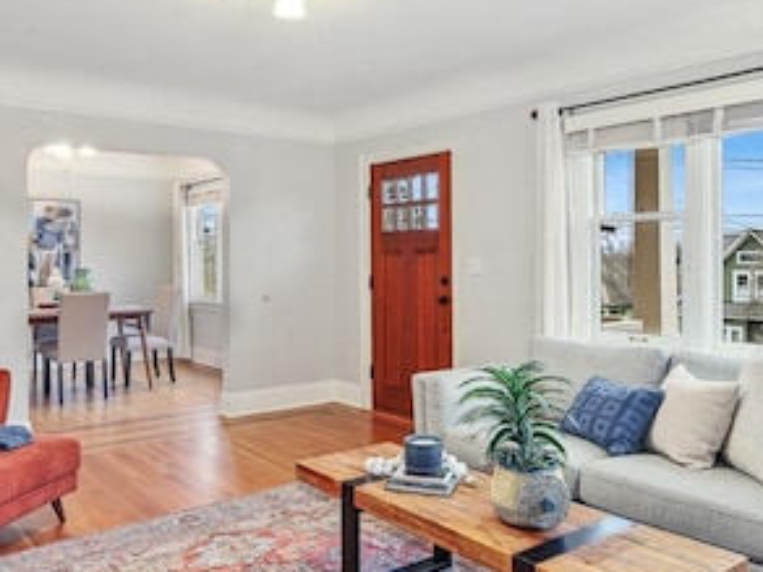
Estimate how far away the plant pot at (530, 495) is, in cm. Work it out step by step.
Endpoints: (489, 494), (570, 495)
Physical size ≈ 23.9 cm
Size in pixels = √((570 - 489)² + (495 - 494)²) = 81 px
Focal length ≈ 730 px
Distance = focal length × physical size / size in pixels = 730 × 23.9 / 81 = 215.4 cm
